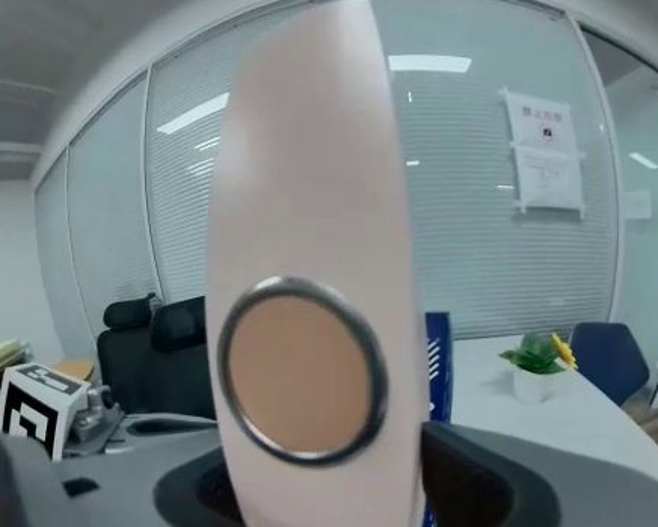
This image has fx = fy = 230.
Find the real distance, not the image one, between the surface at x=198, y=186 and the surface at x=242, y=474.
About 114.9 cm

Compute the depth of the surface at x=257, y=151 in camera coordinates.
About 7.8 cm

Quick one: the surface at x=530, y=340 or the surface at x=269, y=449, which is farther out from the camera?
The surface at x=530, y=340

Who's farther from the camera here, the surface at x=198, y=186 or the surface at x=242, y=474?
The surface at x=198, y=186

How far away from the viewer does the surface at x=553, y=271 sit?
About 66.9 cm

